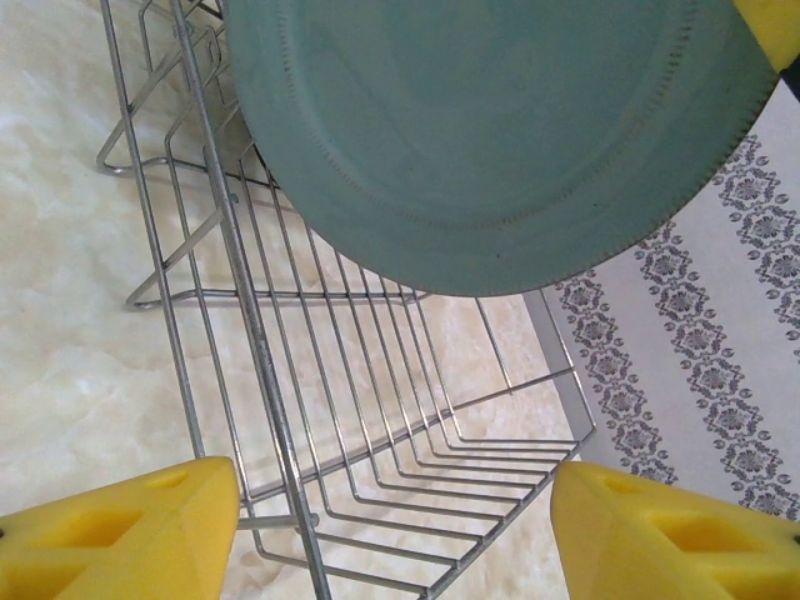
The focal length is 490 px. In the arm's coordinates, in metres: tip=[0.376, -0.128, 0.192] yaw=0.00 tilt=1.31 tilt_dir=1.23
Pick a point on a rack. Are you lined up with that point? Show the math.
Rack: pixel (313, 384)
Where the gripper would land if lowered straight down: (11, 585)
Error right in the image ~ 0.127 m
Error up in the image ~ 0.141 m
Image right, in the arm's axes = (cos(yaw), sin(yaw)) = (cos(0.00), sin(0.00)) = (1.000, 0.000)
Image up, in the arm's axes = (-sin(yaw), cos(yaw)) = (0.000, 1.000)
Move = error right * image right + error up * image up = 0.127 * (1.000, 0.000) + 0.141 * (0.000, 1.000) = (0.127, 0.141) m
Goal = tip + move = (0.376, -0.128) + (0.127, 0.141) = (0.503, 0.013) m
Distance to move = sqrt(0.127**2 + 0.141**2) = 0.190 m
Lined up (within 0.02 m)? 0.190 >= 0.02, so no
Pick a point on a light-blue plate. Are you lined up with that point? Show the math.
Light-blue plate: pixel (476, 146)
Where the gripper would land if lowered straight down: (11, 585)
Error right in the image ~ 0.039 m
Error up in the image ~ 0.148 m
Image right, in the arm's axes = (cos(yaw), sin(yaw)) = (cos(0.00), sin(0.00)) = (1.000, 0.000)
Image up, in the arm's axes = (-sin(yaw), cos(yaw)) = (0.000, 1.000)
Move = error right * image right + error up * image up = 0.039 * (1.000, 0.000) + 0.148 * (0.000, 1.000) = (0.039, 0.148) m
Goal = tip + move = (0.376, -0.128) + (0.039, 0.148) = (0.415, 0.020) m
Distance to move = sqrt(0.039**2 + 0.148**2) = 0.153 m
Lined up (within 0.02 m)? 0.153 >= 0.02, so no
